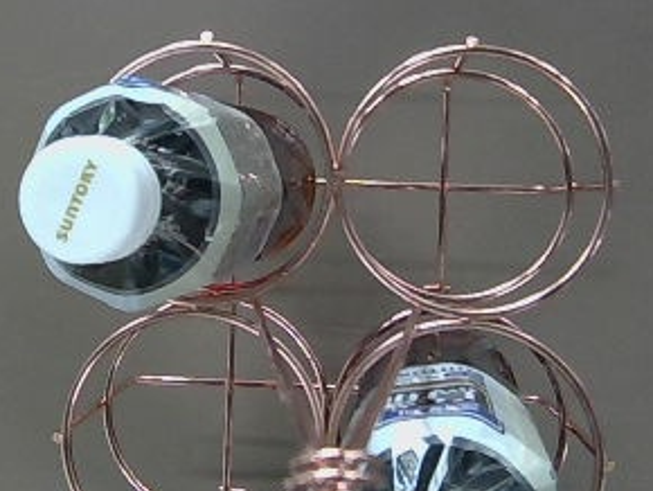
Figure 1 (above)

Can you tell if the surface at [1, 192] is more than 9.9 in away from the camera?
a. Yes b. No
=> a.
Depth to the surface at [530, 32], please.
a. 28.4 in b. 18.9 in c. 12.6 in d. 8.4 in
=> b.
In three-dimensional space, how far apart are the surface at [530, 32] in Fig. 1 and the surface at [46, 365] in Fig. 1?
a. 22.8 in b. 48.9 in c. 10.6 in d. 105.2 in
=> c.
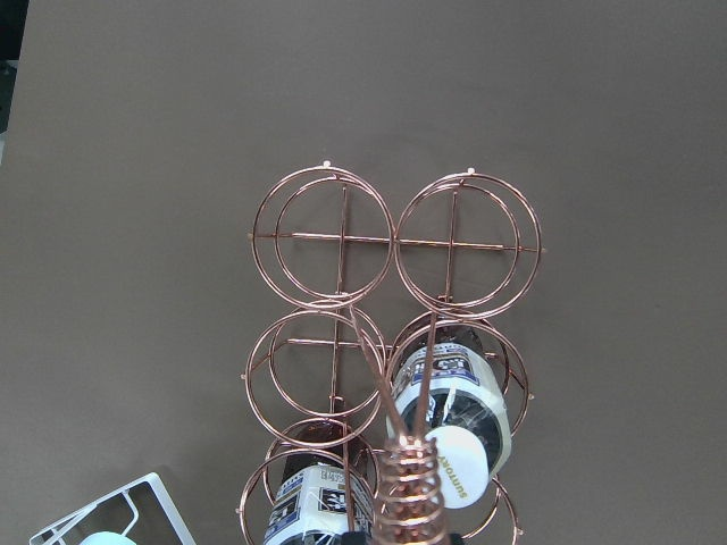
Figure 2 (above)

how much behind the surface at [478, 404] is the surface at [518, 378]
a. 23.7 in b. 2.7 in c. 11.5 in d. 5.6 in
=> d.
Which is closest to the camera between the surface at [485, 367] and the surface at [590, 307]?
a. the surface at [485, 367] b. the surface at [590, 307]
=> a.
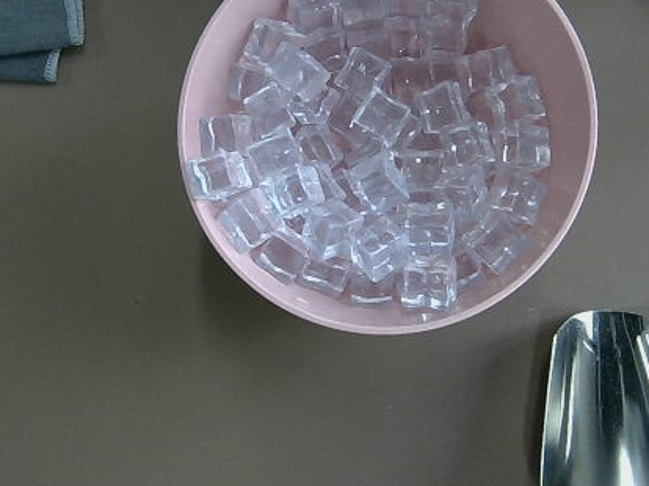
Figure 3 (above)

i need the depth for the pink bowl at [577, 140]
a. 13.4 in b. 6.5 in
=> a.
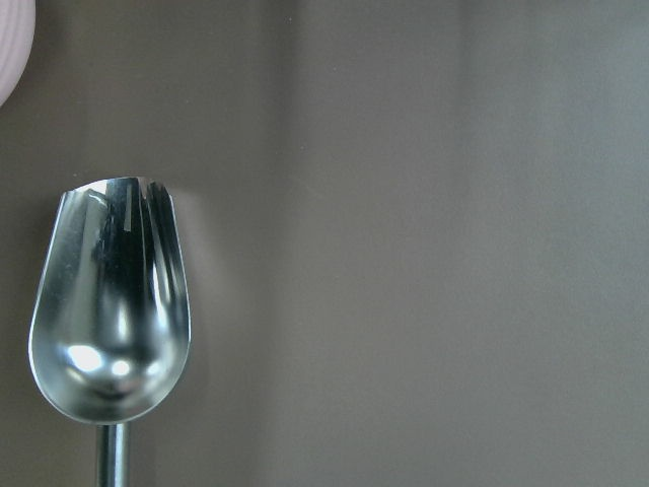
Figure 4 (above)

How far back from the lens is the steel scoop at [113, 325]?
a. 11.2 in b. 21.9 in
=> a.
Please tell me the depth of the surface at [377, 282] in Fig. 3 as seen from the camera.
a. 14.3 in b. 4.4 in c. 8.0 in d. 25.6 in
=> a.
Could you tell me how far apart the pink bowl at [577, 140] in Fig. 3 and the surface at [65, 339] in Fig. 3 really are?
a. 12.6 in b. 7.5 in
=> a.
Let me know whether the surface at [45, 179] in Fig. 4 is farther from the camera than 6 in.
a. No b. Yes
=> b.
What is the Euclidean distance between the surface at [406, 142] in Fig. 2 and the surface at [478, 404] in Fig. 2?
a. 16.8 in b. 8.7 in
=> b.
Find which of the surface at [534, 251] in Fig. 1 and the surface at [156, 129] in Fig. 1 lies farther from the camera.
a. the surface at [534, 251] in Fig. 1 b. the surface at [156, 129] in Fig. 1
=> a.
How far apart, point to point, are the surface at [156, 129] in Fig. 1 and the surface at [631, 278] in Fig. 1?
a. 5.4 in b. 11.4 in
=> b.
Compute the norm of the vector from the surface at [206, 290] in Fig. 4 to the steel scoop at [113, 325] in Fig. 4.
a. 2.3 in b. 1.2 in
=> a.
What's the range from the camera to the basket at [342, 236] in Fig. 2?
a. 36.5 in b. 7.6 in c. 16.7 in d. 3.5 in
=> c.
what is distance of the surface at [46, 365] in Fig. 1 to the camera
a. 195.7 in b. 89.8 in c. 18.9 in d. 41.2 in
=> c.
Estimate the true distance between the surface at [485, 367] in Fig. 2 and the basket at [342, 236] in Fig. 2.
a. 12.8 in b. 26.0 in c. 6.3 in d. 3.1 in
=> c.
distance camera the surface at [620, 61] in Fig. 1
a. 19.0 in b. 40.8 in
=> a.
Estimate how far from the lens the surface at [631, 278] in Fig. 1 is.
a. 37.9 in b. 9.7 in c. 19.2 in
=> c.
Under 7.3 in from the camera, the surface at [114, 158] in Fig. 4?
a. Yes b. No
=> b.
